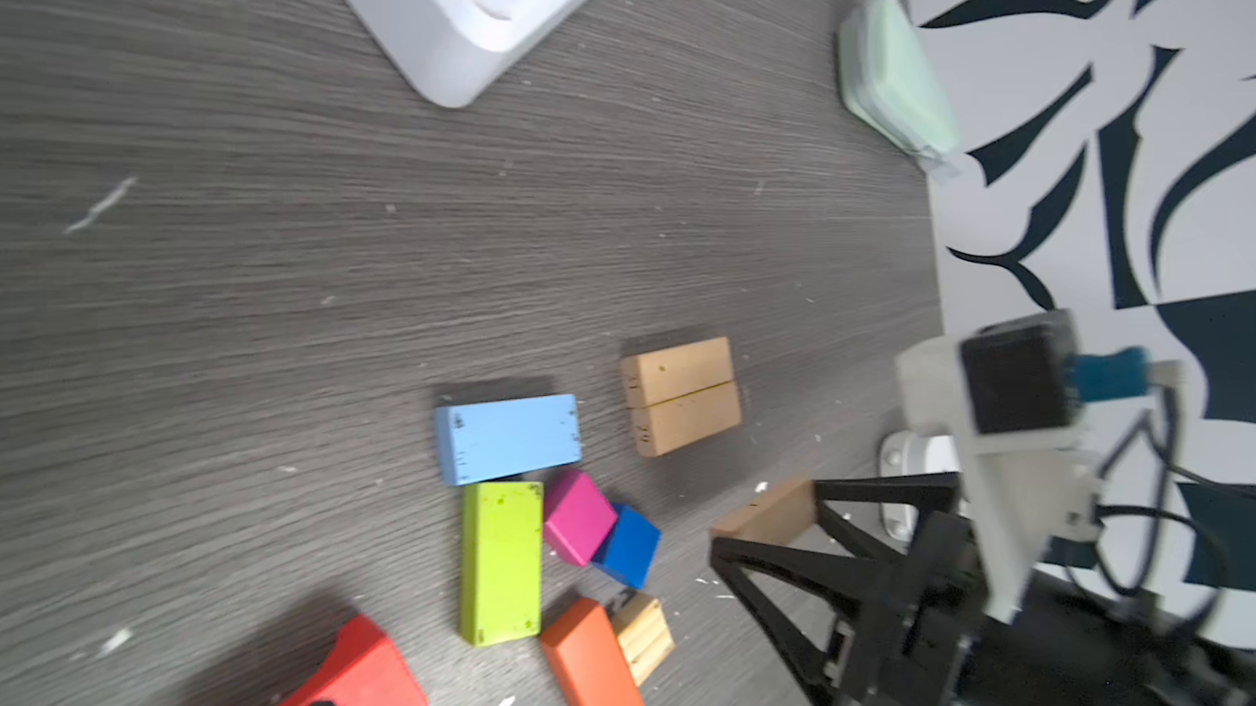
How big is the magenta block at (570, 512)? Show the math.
True size ≈ 3.4 cm
Endpoints: (551, 488), (598, 547)
Size in the image = √((598 - 551)² + (547 - 488)²) = 75 px
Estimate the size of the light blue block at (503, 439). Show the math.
True size ≈ 6.2 cm
Endpoints: (438, 447), (578, 432)
Size in the image = √((578 - 438)² + (447 - 432)²) = 141 px
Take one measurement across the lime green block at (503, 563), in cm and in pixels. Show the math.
True size ≈ 3.3 cm
Endpoints: (462, 563), (541, 564)
Size in the image = √((541 - 462)² + (564 - 563)²) = 79 px
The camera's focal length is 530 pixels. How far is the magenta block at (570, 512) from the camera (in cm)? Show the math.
Distance from the camera = focal length · true size / size in the image = 530 · 3.4 / 75 = 24.0 cm
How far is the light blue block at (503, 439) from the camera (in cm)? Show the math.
Distance from the camera = focal length · true size / size in the image = 530 · 6.2 / 141 = 23.3 cm
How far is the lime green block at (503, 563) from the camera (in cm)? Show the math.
Distance from the camera = focal length · true size / size in the image = 530 · 3.3 / 79 = 22.1 cm
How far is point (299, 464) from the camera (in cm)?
17.9
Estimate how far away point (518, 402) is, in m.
0.218
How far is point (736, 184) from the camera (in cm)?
34.2
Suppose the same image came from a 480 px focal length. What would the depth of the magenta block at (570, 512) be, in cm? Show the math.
Distance from the camera = focal length · true size / size in the image = 480 · 3.4 / 75 = 21.8 cm
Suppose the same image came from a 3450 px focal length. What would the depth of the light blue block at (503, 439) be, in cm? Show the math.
Distance from the camera = focal length · true size / size in the image = 3450 · 6.2 / 141 = 151.7 cm
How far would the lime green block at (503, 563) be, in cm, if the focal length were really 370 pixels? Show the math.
Distance from the camera = focal length · true size / size in the image = 370 · 3.3 / 79 = 15.5 cm
